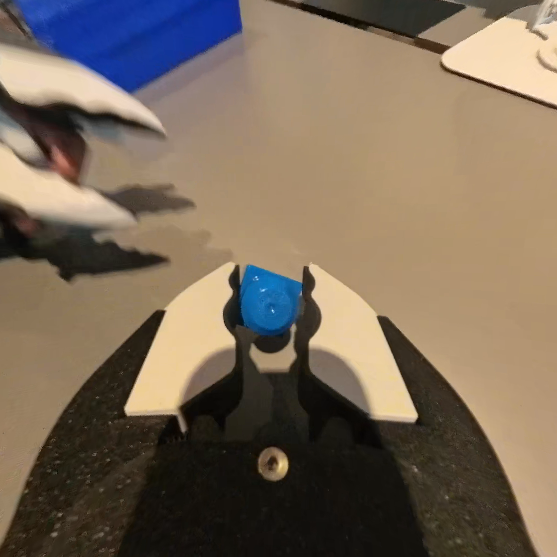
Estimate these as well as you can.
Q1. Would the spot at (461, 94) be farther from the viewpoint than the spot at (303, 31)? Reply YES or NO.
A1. NO

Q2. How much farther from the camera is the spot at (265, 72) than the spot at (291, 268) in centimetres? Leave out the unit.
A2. 15.9

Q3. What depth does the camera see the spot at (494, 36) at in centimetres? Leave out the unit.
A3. 31.1

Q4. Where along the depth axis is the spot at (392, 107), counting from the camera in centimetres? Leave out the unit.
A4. 28.4

